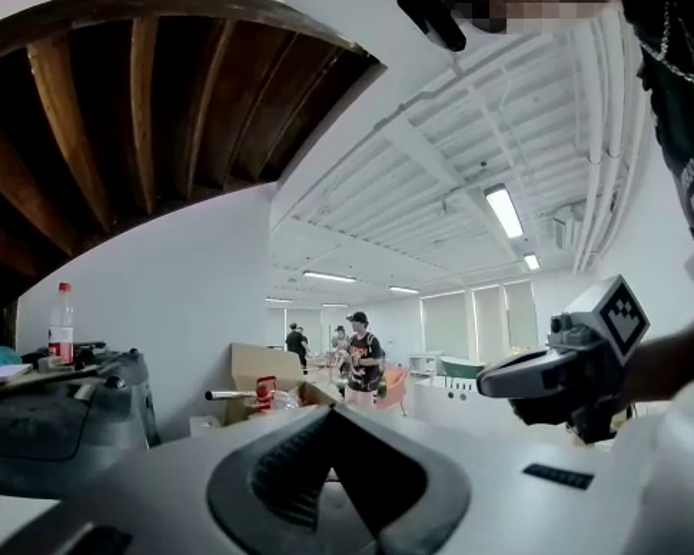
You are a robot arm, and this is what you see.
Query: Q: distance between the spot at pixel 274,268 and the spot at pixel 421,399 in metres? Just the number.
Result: 3.79
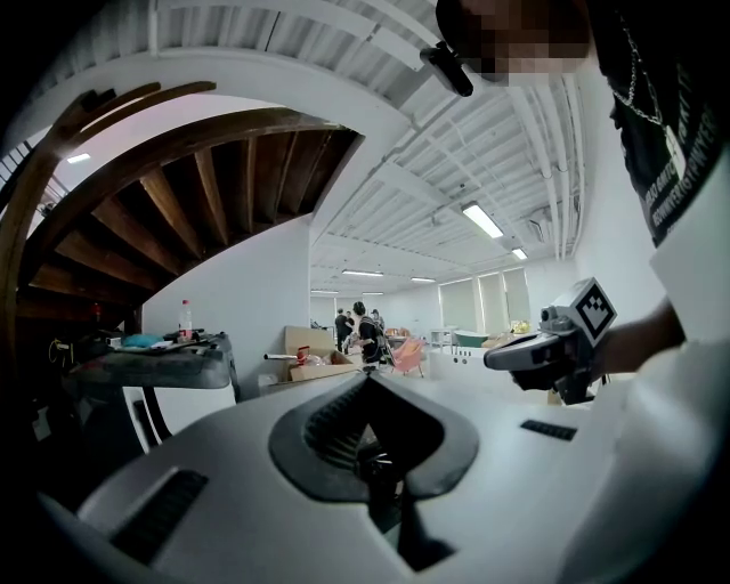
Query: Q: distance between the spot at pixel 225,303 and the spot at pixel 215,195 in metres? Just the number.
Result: 1.03
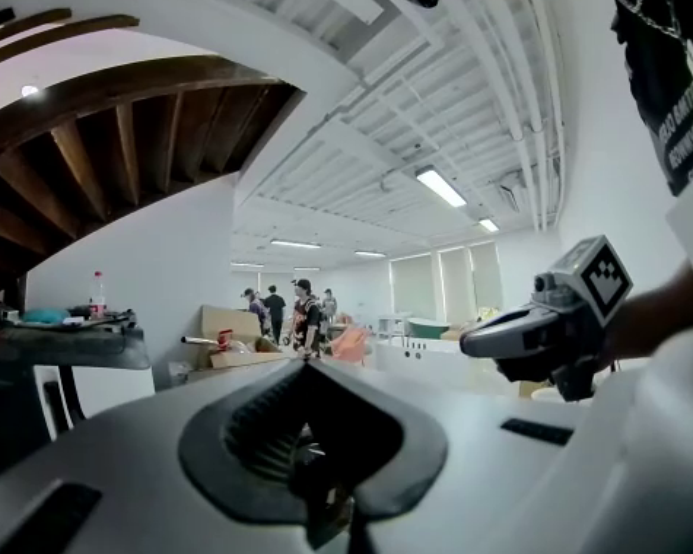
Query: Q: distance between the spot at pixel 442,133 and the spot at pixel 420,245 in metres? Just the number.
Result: 4.75
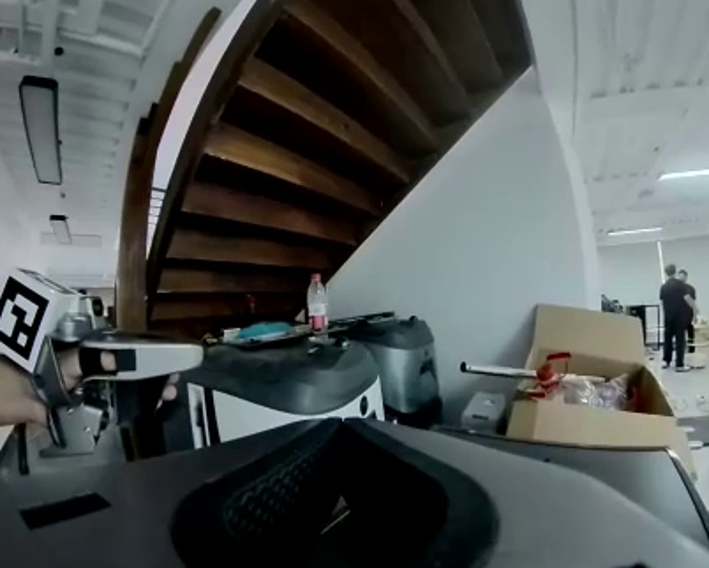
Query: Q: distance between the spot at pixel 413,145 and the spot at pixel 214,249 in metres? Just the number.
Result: 1.27
